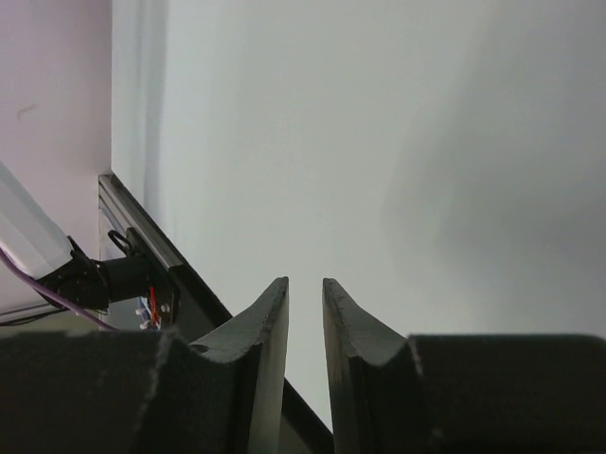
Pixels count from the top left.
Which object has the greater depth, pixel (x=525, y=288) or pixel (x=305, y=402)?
Pixel (x=305, y=402)
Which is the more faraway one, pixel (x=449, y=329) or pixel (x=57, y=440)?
Pixel (x=449, y=329)
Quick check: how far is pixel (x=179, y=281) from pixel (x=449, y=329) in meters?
Around 0.359 m
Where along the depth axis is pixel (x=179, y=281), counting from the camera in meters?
Around 0.476 m
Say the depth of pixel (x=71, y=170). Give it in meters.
Around 0.734 m
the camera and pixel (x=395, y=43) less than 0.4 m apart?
Yes
